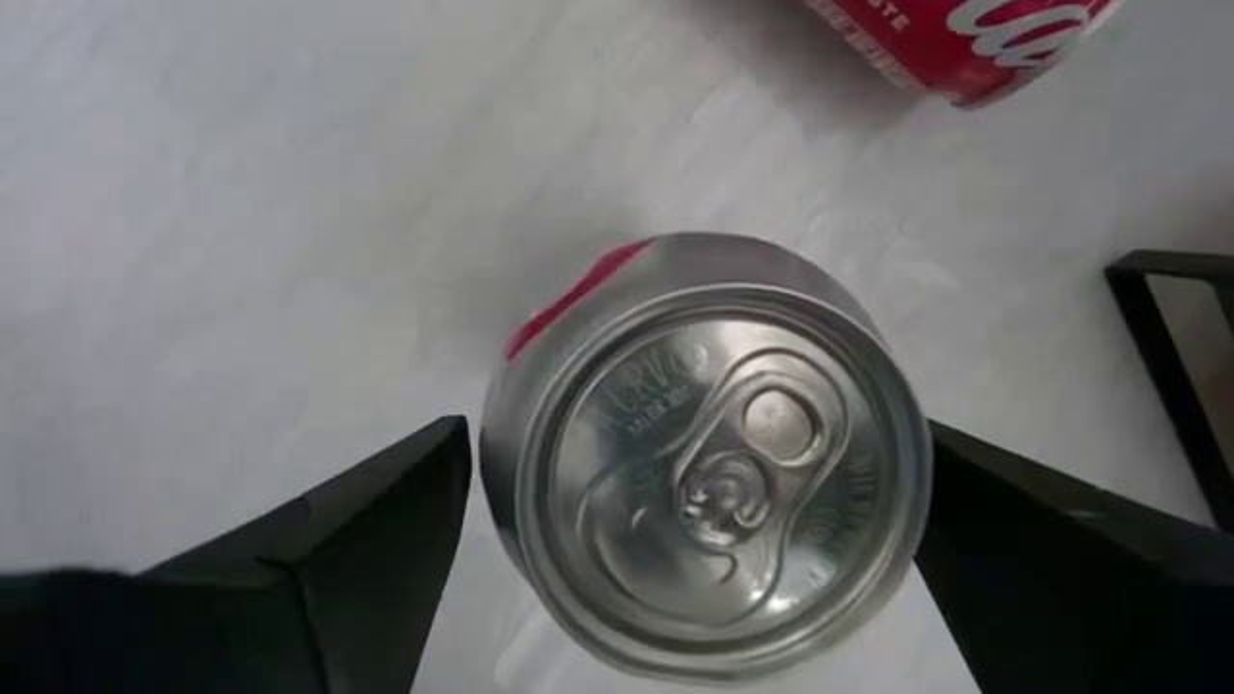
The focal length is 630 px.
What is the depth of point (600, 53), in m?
0.19
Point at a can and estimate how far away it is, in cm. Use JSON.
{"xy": [704, 434], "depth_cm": 8.1}
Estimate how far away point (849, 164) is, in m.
0.20
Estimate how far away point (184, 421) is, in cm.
19.3
